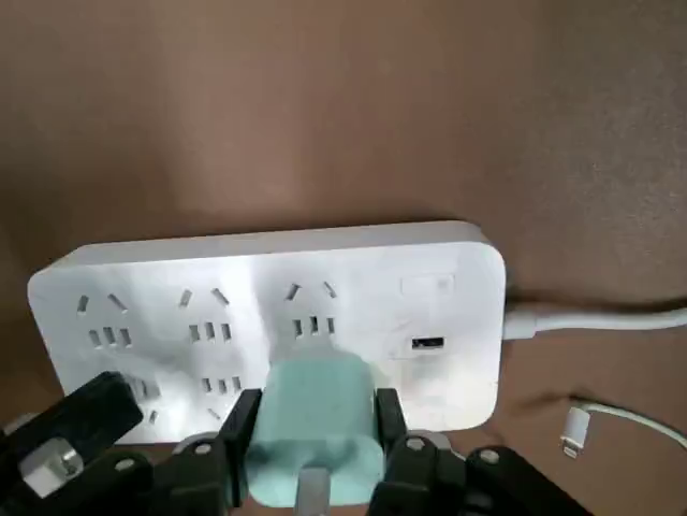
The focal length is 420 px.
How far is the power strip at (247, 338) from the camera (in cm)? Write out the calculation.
True span: about 18.1 cm
Endpoints: (48, 351), (503, 322)
Span in the image = sqrt((503 - 48)^2 + (351 - 322)^2) = 456 px
Depth = focal length * true span / span in the image = 420 * 18.1 / 456 = 16.7 cm
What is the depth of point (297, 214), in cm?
17.3
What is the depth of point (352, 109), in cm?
15.9
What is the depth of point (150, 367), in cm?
16.8
